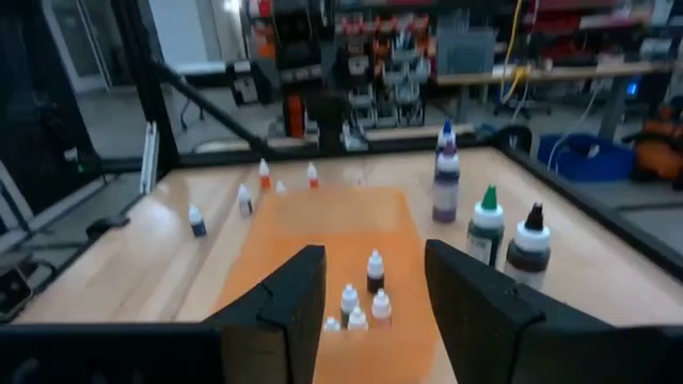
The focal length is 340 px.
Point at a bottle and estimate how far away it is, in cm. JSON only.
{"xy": [487, 225], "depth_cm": 33.6}
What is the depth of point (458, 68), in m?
2.13
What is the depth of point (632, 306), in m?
0.34
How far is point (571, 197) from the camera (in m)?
0.53
